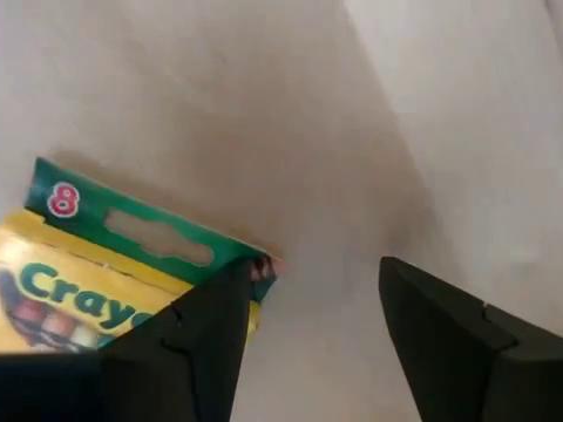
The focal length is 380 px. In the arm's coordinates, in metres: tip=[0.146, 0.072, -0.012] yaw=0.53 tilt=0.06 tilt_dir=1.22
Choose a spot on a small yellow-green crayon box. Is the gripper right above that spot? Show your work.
Small yellow-green crayon box: at (86, 292)
Where the gripper would land: (318, 268)
Error right in the picture ≈ -0.063 m
Error up in the picture ≈ 0.000 m
Picture right, in the arm's axes = (cos(yaw), sin(yaw)) = (cos(0.53), sin(0.53)) = (0.863, 0.506)
Picture up, in the arm's axes = (-sin(yaw), cos(yaw)) = (-0.506, 0.863)
Move = error right * picture right + error up * picture up = -0.063 * (0.863, 0.506) + 0.000 * (-0.506, 0.863) = (-0.054, -0.032) m
Target = tip + move = (0.146, 0.072) + (-0.054, -0.032) = (0.092, 0.040) m
Distance to move = sqrt((-0.054)^2 + (-0.032)^2) = 0.063 m
Lined up (within 0.02 m)? 0.063 >= 0.02, so no
